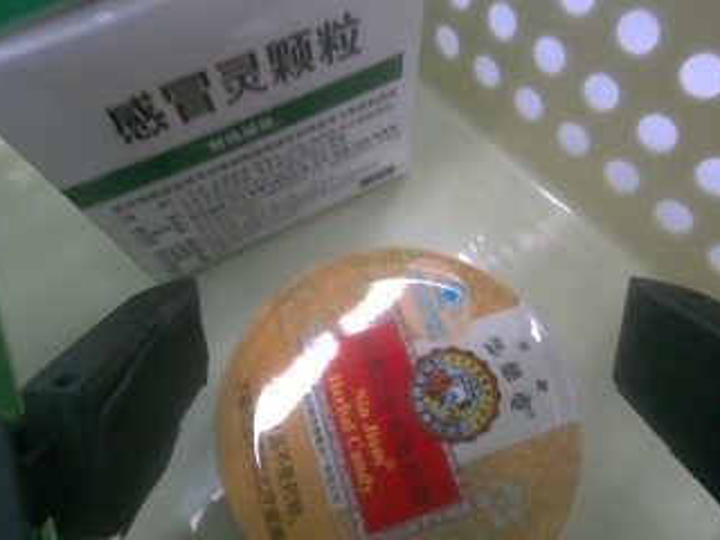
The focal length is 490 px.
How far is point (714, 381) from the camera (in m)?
0.070
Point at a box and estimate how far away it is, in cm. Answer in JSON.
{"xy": [210, 118], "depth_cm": 8.9}
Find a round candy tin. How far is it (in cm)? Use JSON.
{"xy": [401, 430], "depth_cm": 9.2}
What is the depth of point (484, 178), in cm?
14.2
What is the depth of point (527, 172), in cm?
14.1
